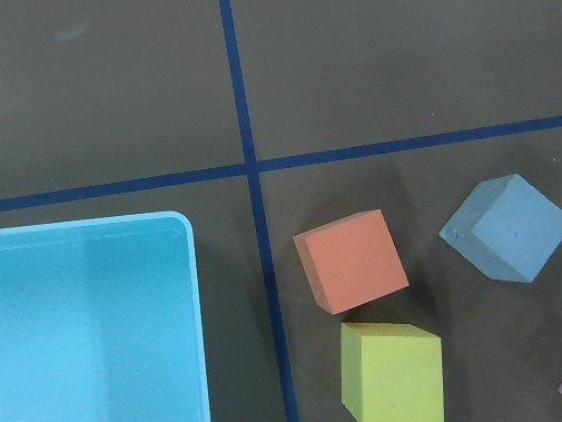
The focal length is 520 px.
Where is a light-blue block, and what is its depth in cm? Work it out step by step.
Position in the image: (506, 229)
Opposite edges: (477, 267), (538, 191)
Apparent size = √((538 − 477)² + (267 − 191)²) = 97 px
True size ≈ 7.9 cm
Depth = focal length × true size / apparent size = 520 × 7.9 / 97 = 42.4 cm
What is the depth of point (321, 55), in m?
0.47
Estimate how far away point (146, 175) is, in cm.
44.4
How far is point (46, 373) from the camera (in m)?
0.41
